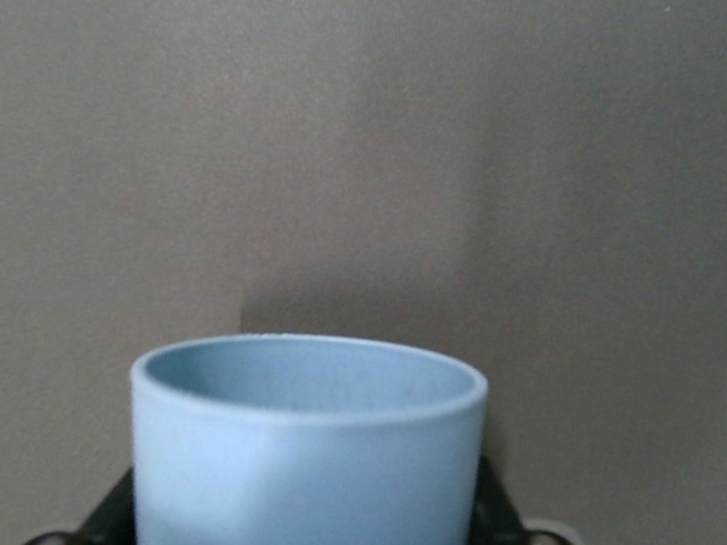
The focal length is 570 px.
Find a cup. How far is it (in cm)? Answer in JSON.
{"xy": [308, 462], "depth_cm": 9.7}
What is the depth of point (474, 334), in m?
0.165
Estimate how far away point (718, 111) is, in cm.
16.3
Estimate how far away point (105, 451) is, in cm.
17.0
